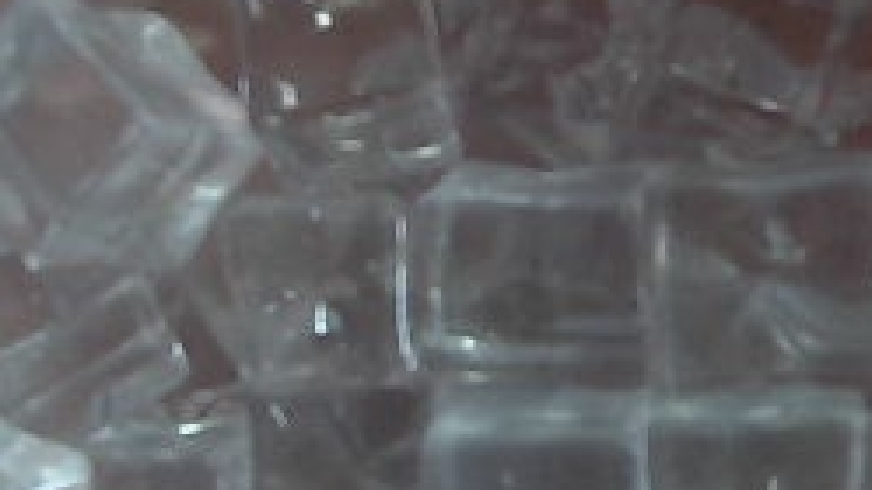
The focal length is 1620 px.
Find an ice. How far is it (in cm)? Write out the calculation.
Location: (82, 120)
Opposite edges: (0, 219), (184, 43)
Span in the image = sqrt((184 - 0)^2 + (219 - 43)^2) = 255 px
True span ≈ 2.6 cm
Depth = focal length * true span / span in the image = 1620 * 2.6 / 255 = 16.5 cm
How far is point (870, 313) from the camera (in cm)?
16.3
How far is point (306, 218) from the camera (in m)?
0.166
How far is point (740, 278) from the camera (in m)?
0.163
